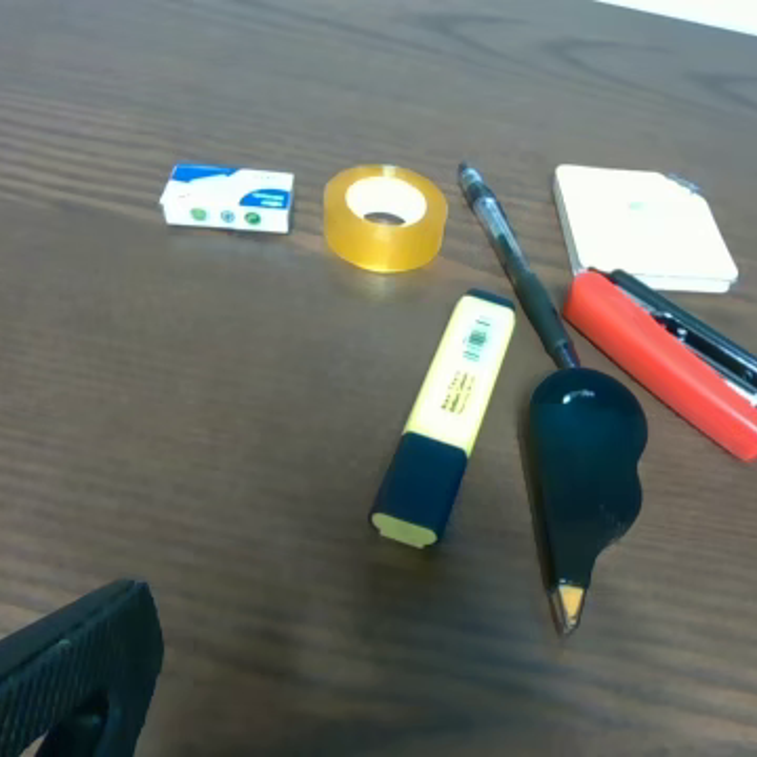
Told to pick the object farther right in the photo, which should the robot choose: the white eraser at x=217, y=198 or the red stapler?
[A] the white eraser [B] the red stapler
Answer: [B] the red stapler
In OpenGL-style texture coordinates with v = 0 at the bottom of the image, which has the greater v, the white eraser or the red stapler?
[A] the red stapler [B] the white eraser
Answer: [B] the white eraser
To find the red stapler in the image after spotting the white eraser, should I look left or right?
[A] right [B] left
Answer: [A] right
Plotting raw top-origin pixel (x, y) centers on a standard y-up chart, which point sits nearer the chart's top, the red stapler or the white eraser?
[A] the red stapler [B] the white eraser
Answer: [A] the red stapler
